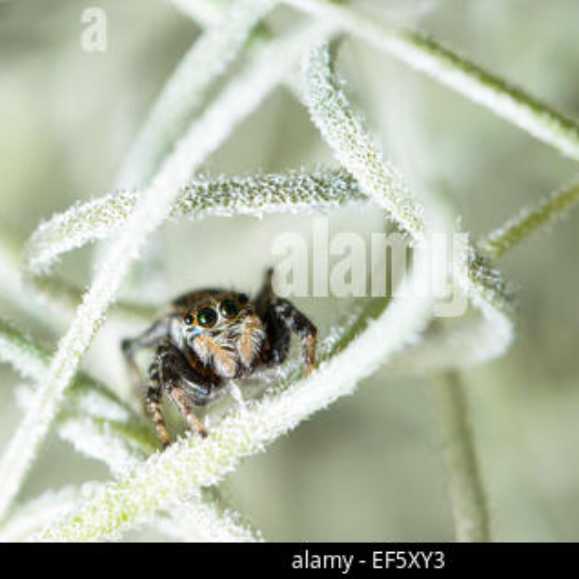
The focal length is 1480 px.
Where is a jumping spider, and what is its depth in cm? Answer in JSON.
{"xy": [215, 346], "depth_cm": 4.6}
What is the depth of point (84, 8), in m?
0.066
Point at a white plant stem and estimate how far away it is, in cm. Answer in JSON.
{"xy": [284, 403], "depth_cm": 4.1}
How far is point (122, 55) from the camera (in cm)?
7.0
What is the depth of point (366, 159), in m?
0.041
